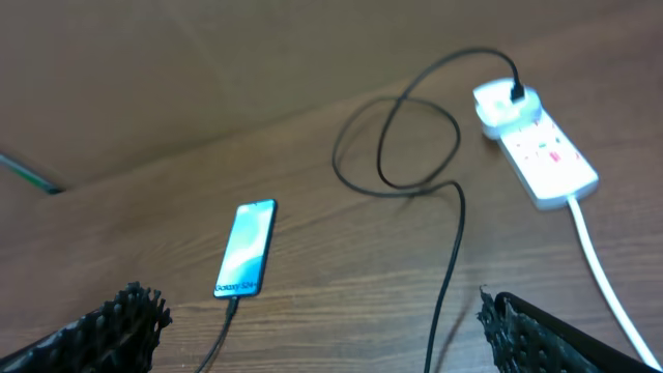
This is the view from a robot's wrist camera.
What direction, left or right, puts the gripper in line with the phone?
Left.
Relative to my gripper, is the white plug block located at (557, 176) on the left or the right?
Right.
What advance is still needed to bring the fingertips level with the phone? Roughly is fine.
About 33 cm.
